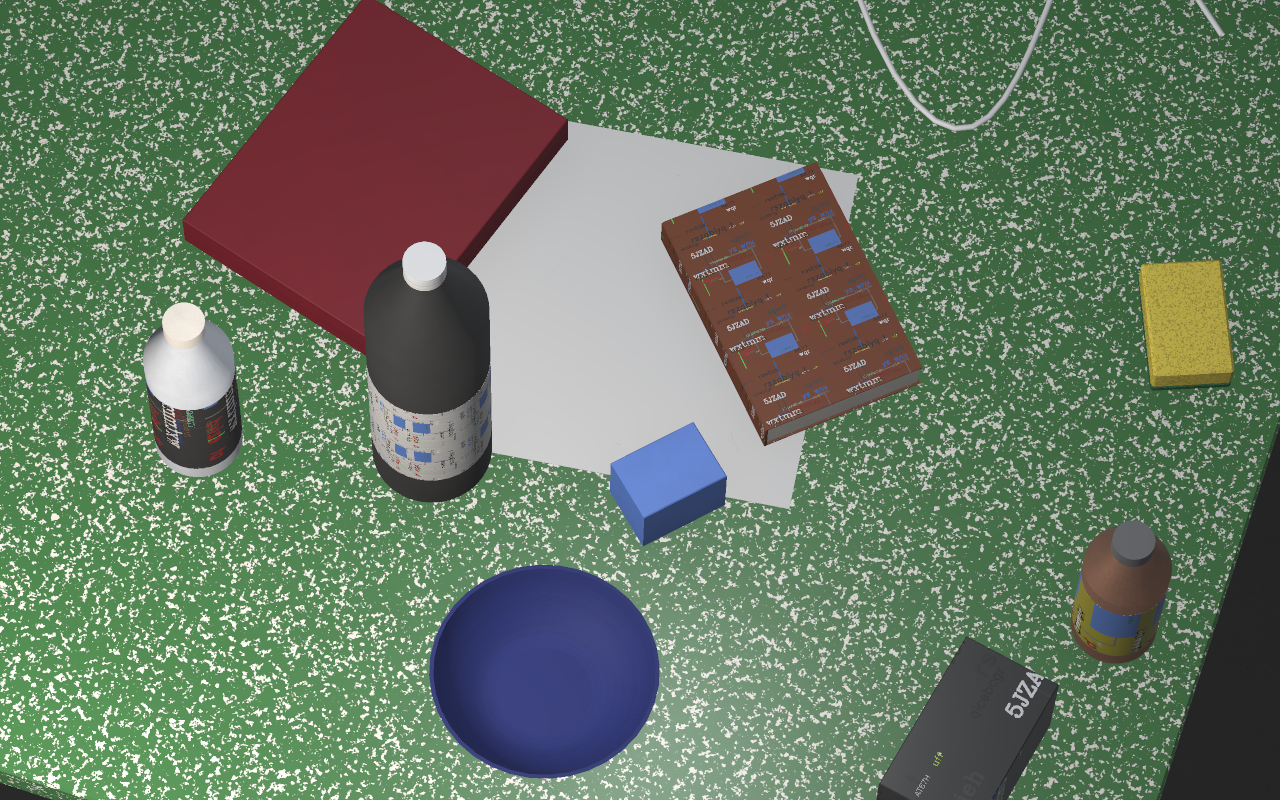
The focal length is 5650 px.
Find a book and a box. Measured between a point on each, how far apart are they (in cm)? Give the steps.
Book: at (790, 303), depth: about 416.8 cm
Box: at (373, 168), depth: about 420.1 cm
Offset across the image: about 32.5 cm
Depth offset = 420.1 - 416.8 = 3.3 cm
Total distance = sqrt(offset across the image^2 + depth offset^2) = sqrt(32.5^2 + 3.3^2) = 32.7 cm
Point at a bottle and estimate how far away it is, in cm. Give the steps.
Location: (193, 393)
Edge pixels: (148, 395), (236, 383)
Apparent size = sqrt((236 - 148)^2 + (395 - 383)^2) = 89 px
Actual size: about 6.3 cm
Distance = focal length * actual size / apparent size = 5650 * 6.3 / 89 = 399.9 cm
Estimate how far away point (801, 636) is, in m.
4.088
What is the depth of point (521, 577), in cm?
406.2
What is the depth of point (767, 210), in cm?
419.9
